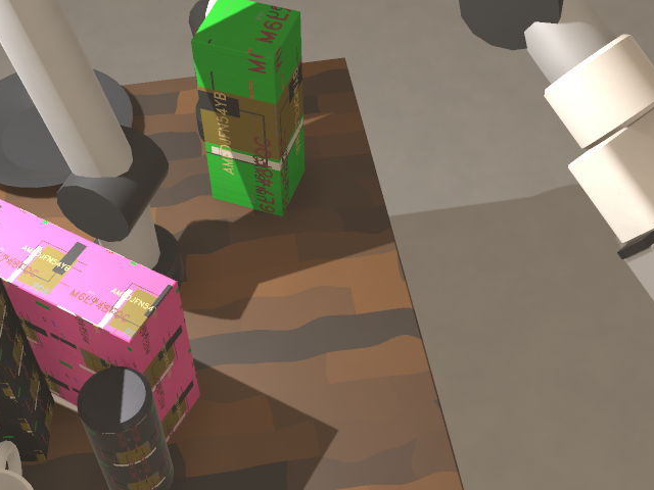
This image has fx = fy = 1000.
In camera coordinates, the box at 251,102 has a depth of 85.9 centimeters.
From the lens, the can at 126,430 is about 68.5 centimeters away.
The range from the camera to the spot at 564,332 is 163.8 centimeters.
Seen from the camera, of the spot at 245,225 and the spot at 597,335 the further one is the spot at 597,335.
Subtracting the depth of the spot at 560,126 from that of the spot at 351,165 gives -91.6 centimeters.
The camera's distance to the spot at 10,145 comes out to 102.4 centimeters.
